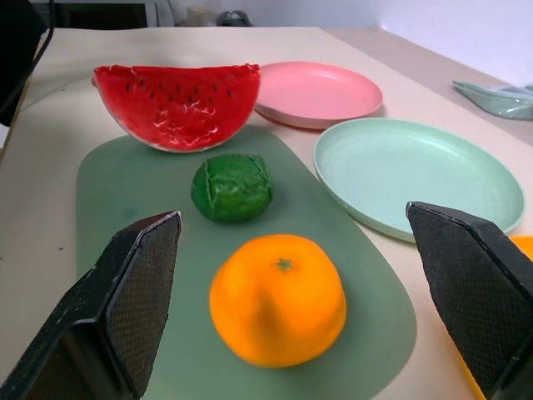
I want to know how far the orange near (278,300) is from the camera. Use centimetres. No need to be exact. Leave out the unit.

16

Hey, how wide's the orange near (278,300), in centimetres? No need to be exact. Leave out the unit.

7

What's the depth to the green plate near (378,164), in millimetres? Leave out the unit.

345

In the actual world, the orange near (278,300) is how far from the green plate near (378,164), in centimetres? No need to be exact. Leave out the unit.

24

